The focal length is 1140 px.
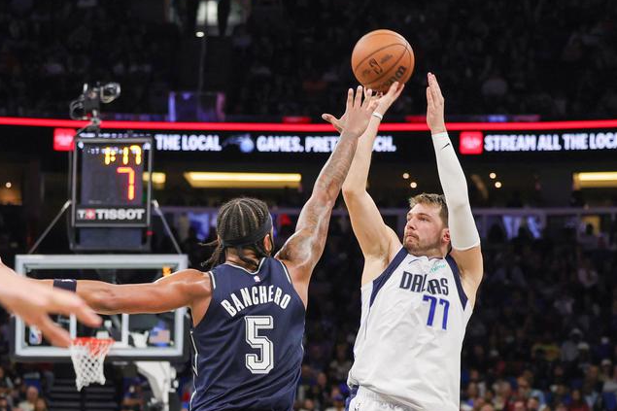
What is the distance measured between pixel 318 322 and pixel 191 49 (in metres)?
7.20

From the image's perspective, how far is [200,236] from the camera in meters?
23.7

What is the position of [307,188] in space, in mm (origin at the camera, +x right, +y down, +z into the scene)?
(-21, -354, 24314)

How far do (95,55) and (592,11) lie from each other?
412 inches

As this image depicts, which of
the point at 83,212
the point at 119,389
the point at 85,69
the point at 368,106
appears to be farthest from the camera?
the point at 85,69

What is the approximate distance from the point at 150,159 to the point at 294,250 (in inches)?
304

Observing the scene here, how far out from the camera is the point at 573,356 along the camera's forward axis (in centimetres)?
1867

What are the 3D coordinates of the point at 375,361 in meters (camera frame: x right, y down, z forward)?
(0.32, 0.74, 5.35)

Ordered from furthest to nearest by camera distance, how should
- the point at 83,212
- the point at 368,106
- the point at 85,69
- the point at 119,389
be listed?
the point at 85,69
the point at 119,389
the point at 83,212
the point at 368,106

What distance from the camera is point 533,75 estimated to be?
22851 mm

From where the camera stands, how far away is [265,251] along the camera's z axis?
4.34 m

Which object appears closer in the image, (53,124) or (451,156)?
(451,156)

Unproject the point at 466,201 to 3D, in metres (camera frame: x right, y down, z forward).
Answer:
(0.74, -0.02, 5.32)

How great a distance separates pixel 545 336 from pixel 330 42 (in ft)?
26.8

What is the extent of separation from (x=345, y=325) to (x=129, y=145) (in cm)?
888

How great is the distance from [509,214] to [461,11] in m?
4.56

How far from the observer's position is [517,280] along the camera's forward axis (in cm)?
2107

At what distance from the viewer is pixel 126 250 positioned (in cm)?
1200

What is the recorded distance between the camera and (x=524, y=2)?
24.5 metres

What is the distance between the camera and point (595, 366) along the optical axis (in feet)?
57.3

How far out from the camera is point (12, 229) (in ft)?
75.9

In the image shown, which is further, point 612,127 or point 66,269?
point 612,127

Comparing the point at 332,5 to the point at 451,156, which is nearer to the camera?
the point at 451,156
